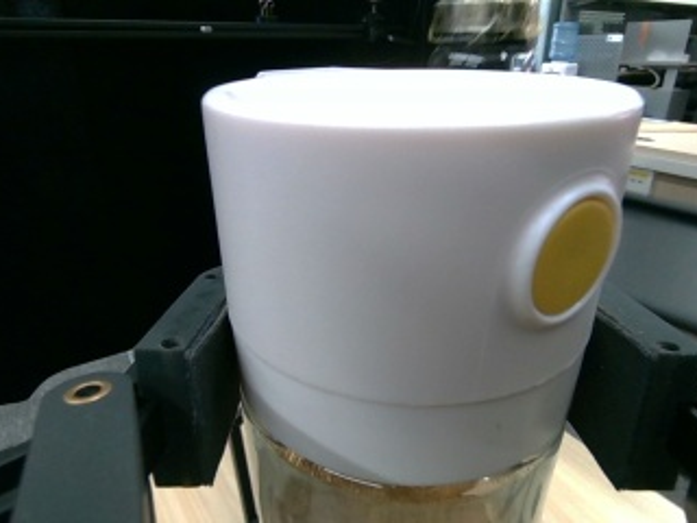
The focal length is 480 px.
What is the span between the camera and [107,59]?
44.50 inches

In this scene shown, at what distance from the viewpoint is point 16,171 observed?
112.2cm

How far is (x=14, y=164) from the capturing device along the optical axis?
111.3 cm

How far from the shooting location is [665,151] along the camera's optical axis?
4.551 feet

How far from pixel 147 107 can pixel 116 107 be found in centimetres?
7.3

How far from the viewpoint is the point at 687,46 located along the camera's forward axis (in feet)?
14.663

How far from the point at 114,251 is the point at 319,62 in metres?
0.810

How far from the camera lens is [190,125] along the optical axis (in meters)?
1.302

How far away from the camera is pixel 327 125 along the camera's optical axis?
4.7cm

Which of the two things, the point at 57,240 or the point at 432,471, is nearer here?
the point at 432,471

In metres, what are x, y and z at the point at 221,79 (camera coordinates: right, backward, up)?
(-0.349, -1.297, 0.499)

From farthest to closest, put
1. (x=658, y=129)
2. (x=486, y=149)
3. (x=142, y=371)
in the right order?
(x=658, y=129), (x=142, y=371), (x=486, y=149)

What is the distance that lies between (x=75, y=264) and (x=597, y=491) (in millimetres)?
1300

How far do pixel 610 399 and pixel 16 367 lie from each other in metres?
1.592

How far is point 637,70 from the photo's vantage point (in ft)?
15.491

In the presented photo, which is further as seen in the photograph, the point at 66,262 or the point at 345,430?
the point at 66,262

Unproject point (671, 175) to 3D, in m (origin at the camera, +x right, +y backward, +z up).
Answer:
(0.954, -1.384, 0.254)

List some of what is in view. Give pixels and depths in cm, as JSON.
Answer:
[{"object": "round yellow button", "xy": [573, 256], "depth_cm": 5.6}, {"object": "lid", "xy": [412, 251], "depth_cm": 5.1}]
